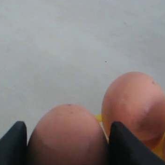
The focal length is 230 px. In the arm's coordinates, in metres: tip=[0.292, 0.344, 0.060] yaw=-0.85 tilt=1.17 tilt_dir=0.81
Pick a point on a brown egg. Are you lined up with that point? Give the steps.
Brown egg: pixel (66, 157)
Spot straight below the gripper: (69, 138)
Offset right in the picture ≈ 0.002 m
Offset up in the picture ≈ -0.019 m
Picture right, in the arm's axes = (cos(yaw), sin(yaw)) = (cos(-0.85), sin(-0.85)) = (0.660, -0.751)
Picture up, in the arm's axes = (-sin(yaw), cos(yaw)) = (0.751, 0.660)
Move = offset right · picture right + offset up · picture up = 0.002 · (0.660, -0.751) + (-0.019) · (0.751, 0.660) = (-0.013, -0.014) m
Target = tip + move = (0.292, 0.344) + (-0.013, -0.014) = (0.279, 0.330) m
Distance to move = √((-0.013)² + (-0.014)²) = 0.019 m
Lined up (within 0.02 m)? 0.019 < 0.02, so yes
